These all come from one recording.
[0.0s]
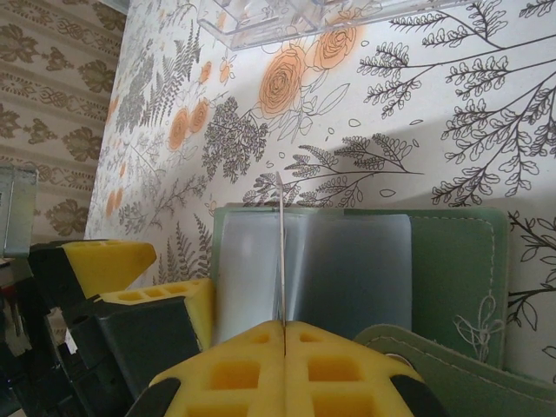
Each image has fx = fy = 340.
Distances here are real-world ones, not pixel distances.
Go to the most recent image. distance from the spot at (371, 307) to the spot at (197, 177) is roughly 180 mm
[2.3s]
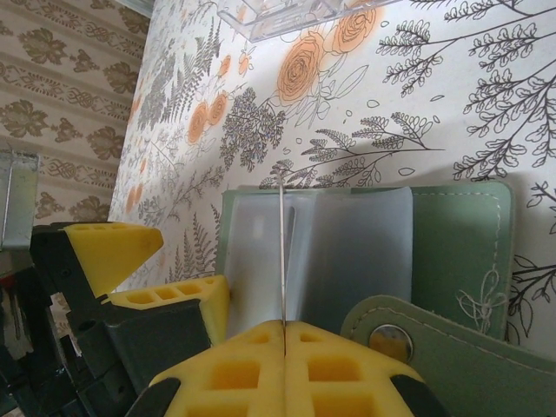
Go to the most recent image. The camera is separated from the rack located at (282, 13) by 219 mm.
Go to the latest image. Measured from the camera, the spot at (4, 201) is 128 mm away.
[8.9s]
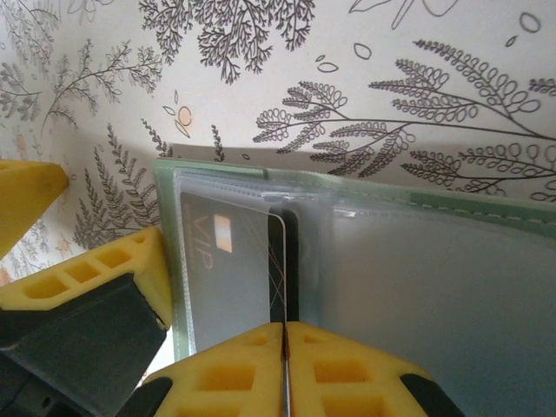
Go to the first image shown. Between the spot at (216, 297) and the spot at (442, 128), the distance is 137 mm.
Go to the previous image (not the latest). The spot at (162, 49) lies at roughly 507 mm from the camera.
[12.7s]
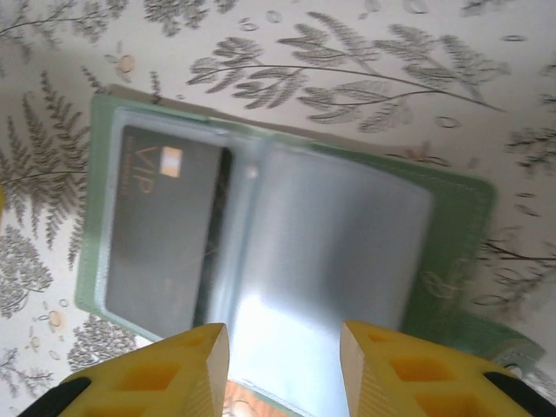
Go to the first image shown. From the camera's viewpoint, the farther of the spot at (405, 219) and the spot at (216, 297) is the spot at (216, 297).
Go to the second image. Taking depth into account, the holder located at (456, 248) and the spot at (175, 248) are 239 mm apart.
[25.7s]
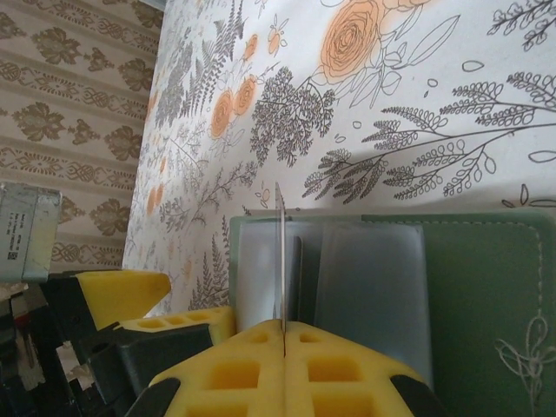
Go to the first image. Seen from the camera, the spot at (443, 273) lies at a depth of 101 mm.
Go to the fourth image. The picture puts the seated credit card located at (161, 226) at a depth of 138 mm.
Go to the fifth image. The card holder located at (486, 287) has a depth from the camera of 74 mm.
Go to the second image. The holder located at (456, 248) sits 101 mm from the camera.
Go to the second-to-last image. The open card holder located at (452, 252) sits 105 mm from the camera.
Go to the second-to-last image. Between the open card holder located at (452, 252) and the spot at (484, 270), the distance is 11 mm.
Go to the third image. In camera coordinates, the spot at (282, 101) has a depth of 102 mm.
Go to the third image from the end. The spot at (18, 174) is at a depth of 178 mm.
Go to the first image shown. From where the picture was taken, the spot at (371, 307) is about 113 mm away.
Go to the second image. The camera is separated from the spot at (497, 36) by 105 mm.
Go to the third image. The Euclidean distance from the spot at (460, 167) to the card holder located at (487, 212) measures 12 mm.
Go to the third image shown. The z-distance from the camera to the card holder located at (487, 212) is 73 mm.
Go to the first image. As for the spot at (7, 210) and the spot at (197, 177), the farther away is the spot at (197, 177).
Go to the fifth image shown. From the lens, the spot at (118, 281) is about 237 mm away.
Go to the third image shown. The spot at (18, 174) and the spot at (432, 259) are 203 mm apart.
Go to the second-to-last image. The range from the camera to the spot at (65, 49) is 163 mm.
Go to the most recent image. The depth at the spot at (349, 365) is 71 mm.
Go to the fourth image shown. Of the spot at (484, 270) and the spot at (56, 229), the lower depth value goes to the spot at (484, 270).
